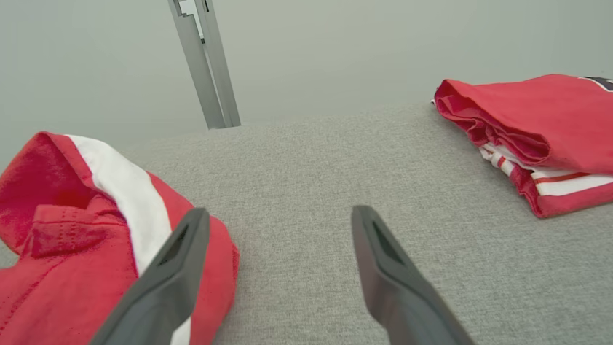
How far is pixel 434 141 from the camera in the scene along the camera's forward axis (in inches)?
13.76

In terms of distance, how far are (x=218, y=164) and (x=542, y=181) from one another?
10.39 inches

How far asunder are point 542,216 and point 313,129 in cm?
23.2

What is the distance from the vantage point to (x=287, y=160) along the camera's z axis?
1.139 ft

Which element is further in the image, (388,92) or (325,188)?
(388,92)

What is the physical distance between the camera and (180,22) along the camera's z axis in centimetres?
66.7

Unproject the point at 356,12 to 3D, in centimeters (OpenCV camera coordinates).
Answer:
(8.8, -28.6, 66.8)

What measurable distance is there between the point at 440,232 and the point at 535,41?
0.637 metres

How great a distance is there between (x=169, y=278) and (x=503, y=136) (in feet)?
0.924

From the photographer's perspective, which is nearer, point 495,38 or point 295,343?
point 295,343

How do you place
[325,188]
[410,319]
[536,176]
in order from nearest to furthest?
[410,319] < [536,176] < [325,188]

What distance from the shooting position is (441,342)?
0.067m

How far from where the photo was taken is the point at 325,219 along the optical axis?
0.268m

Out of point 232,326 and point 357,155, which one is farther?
point 357,155

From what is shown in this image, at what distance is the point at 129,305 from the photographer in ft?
0.228

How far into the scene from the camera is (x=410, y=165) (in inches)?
12.55

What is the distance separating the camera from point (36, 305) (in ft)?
0.416

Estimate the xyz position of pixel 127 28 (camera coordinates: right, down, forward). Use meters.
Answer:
(-0.342, -0.276, 0.666)

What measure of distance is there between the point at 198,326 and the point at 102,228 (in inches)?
2.58

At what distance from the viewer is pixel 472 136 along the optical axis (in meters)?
0.326

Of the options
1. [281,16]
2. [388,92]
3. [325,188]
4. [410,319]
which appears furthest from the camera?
[388,92]

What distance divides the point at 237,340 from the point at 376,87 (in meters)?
0.636

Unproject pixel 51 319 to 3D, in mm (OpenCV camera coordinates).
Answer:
(-100, 58, 128)
